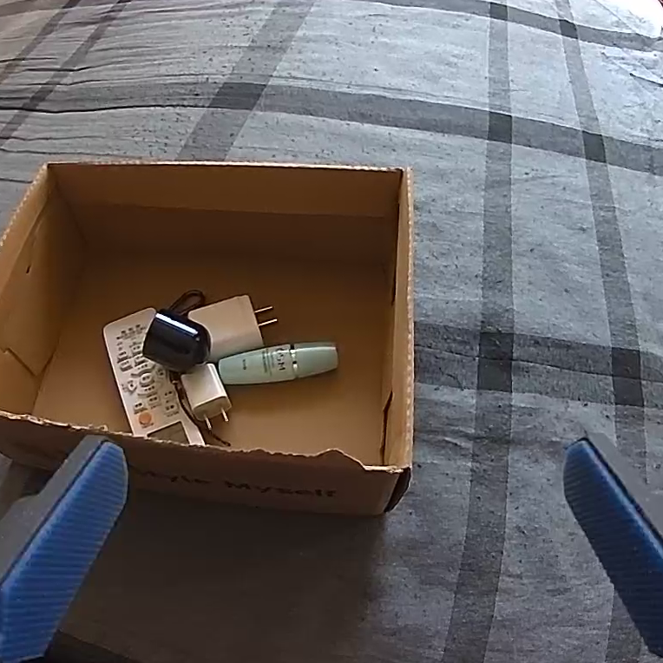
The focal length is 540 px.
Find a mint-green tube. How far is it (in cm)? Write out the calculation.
Position in the image: (293, 359)
Opposite edges: (219, 375), (336, 352)
Span in the image = √((336 − 219)² + (375 − 352)²) = 119 px
True span ≈ 8.8 cm
Distance from the camera = focal length × true span / span in the image = 540 × 8.8 / 119 = 39.9 cm
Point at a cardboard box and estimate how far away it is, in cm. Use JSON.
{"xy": [95, 246], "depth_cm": 46.3}
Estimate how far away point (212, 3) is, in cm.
74.3
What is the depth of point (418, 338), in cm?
42.3
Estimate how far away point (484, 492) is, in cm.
34.9
